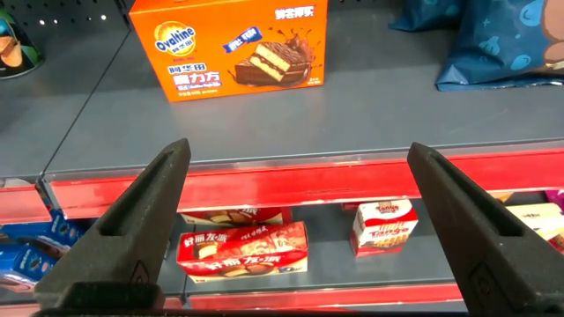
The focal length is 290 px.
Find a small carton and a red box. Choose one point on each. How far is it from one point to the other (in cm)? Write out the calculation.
Small carton: pixel (251, 216), depth ≈ 62.1 cm
Red box: pixel (263, 250), depth ≈ 52.5 cm
Offset across the image ≈ 5.3 cm
Depth offset = 62.1 - 52.5 = 9.6 cm
Straight-line distance = √(offset across the image² + depth offset²) = √(5.3² + 9.6²) = 11.0 cm
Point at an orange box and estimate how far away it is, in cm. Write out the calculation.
Location: (230, 47)
Opposite edges: (145, 51), (324, 51)
Apparent size = 324 - 145 = 179 px
True size ≈ 17.6 cm
Distance from the camera = focal length · true size / apparent size = 290 · 17.6 / 179 = 28.5 cm
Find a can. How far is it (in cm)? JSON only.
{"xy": [20, 55], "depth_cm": 38.4}
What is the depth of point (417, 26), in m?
0.393
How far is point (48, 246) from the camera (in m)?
0.589
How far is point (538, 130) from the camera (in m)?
0.263
